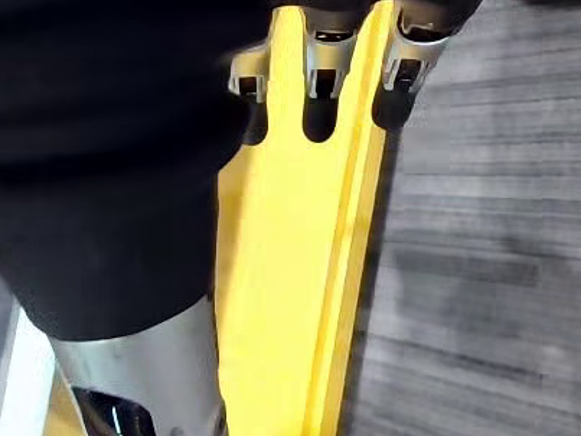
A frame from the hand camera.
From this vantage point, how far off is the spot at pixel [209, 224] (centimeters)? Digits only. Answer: 6.1
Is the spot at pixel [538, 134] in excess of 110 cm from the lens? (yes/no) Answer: No
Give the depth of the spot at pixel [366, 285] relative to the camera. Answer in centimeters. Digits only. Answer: 65.9
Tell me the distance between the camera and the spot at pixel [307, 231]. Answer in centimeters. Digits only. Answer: 48.7
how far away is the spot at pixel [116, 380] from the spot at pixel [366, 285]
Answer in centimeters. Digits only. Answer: 61.8
